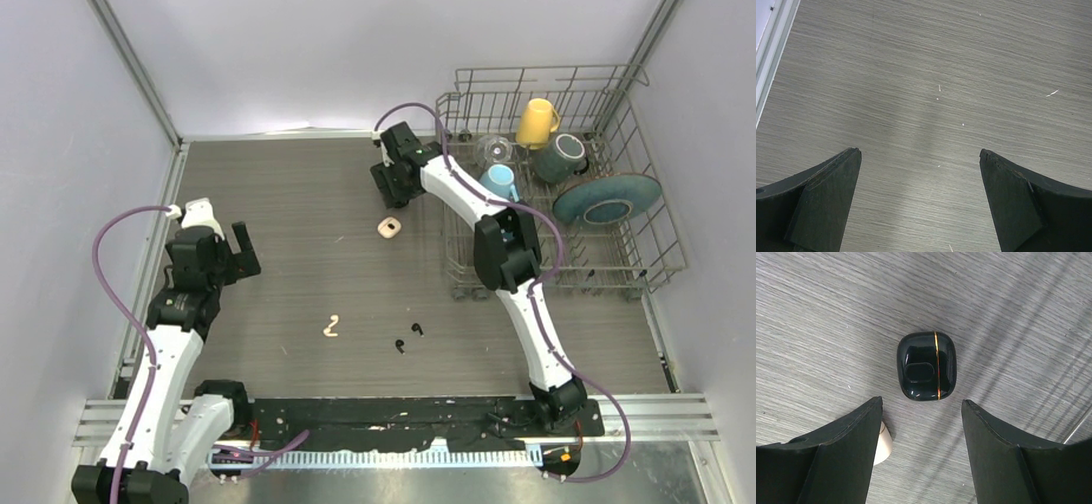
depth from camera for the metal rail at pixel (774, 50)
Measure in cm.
31.1
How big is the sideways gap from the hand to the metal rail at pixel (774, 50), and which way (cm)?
left: 22.4
